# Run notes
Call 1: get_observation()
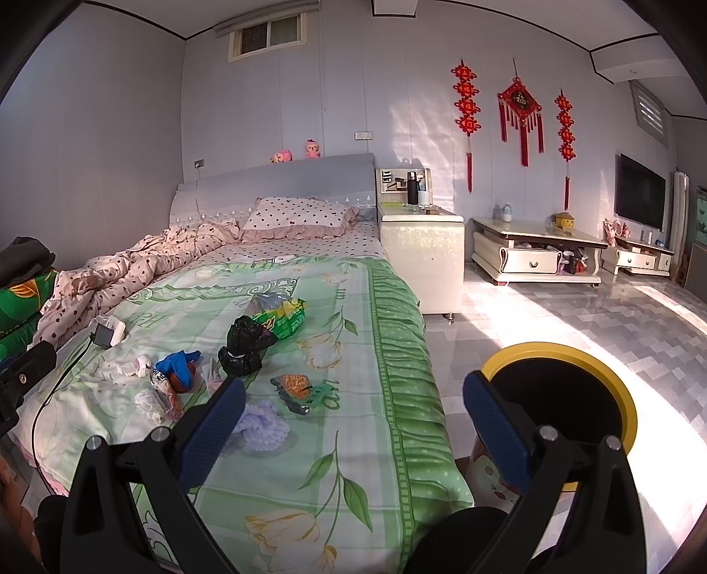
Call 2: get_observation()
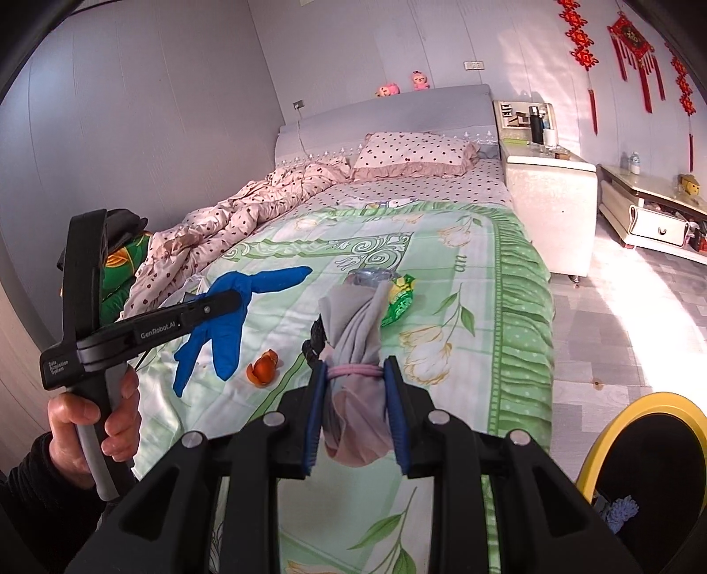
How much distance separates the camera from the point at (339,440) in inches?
4 in.
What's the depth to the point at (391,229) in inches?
30 in.
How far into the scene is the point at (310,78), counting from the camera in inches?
77 in.
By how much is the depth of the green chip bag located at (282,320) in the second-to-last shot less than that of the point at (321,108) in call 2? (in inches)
65 in.
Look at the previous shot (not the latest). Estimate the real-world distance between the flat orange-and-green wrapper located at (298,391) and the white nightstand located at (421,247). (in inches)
47 in.
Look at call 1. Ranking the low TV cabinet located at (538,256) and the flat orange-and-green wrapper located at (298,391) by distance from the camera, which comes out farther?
The low TV cabinet.
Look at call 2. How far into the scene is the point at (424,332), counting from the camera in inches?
16 in.
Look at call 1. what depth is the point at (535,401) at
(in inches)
15 in.
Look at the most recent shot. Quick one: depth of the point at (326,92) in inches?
79 in.
